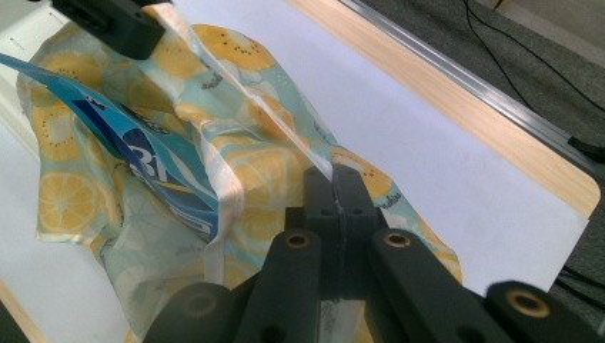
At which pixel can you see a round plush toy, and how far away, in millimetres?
not in view
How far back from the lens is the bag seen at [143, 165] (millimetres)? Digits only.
177
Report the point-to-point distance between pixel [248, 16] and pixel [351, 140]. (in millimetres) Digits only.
249
